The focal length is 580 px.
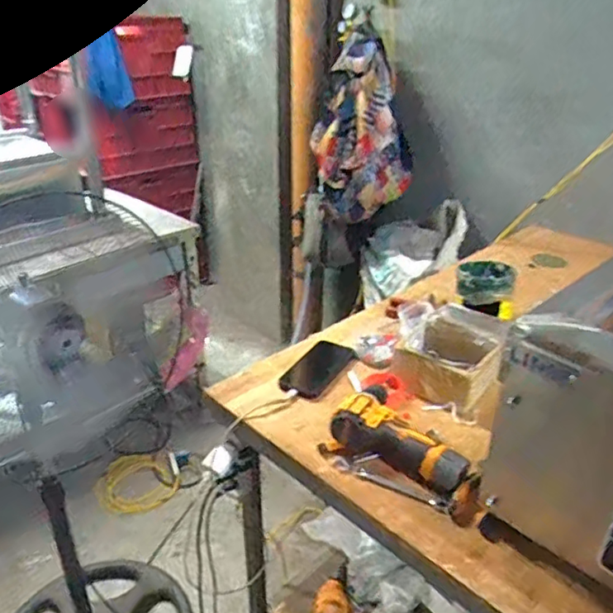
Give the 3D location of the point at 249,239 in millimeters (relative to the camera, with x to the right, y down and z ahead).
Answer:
(-241, -286, 2469)

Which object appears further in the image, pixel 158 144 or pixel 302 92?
pixel 158 144

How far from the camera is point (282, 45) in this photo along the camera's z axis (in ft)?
6.392

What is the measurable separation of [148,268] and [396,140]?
2.956ft

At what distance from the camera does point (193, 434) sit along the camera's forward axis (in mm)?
2129

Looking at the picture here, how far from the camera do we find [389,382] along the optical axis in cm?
100.5

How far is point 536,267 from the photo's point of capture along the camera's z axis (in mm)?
1482

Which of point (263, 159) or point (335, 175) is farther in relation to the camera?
point (263, 159)

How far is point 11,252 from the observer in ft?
5.613

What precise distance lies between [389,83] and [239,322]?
1.372 metres

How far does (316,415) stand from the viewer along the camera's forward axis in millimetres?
962

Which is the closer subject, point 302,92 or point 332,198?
point 332,198

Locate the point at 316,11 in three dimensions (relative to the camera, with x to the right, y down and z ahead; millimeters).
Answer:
(30, -927, 1828)

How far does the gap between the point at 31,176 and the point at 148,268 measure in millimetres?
442

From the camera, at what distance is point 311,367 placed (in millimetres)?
1055

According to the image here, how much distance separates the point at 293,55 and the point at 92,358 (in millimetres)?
1220

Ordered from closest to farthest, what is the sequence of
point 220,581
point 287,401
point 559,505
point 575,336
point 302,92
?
point 575,336 < point 559,505 < point 287,401 < point 220,581 < point 302,92

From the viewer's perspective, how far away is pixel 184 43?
7.523 feet

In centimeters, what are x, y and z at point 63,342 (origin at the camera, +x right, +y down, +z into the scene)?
(-78.9, 11.7, 188.5)

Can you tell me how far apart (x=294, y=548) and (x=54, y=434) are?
0.838 m

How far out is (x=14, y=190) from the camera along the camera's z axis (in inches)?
69.98

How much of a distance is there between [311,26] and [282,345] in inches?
49.45

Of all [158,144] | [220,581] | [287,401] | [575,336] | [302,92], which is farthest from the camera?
[158,144]
